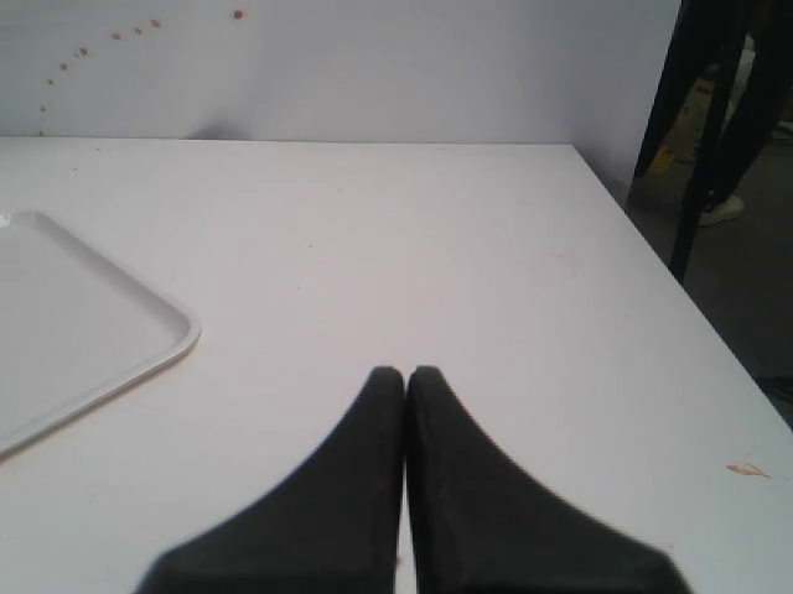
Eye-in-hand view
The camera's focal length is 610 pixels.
**Depth of the white tray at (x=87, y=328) from the viewer?
A) 19.7 centimetres
B) 41.9 centimetres
C) 61.2 centimetres
D) 28.7 centimetres**
B

**Should the hand be moved left or right to match up with the white tray?
A) left
B) right**
A

